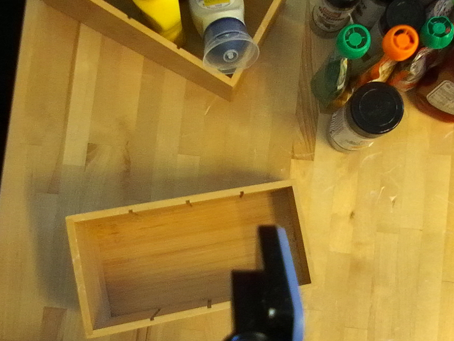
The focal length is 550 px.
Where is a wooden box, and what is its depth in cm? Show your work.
Location: (158, 251)
Endpoints: (75, 277), (302, 238)
Size in the image = √((302 - 75)² + (277 - 238)²) = 230 px
True size ≈ 26.4 cm
Distance = focal length × true size / size in the image = 550 × 26.4 / 230 = 63.1 cm
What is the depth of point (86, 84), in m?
0.694
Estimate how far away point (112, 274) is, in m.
0.668
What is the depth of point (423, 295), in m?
0.673
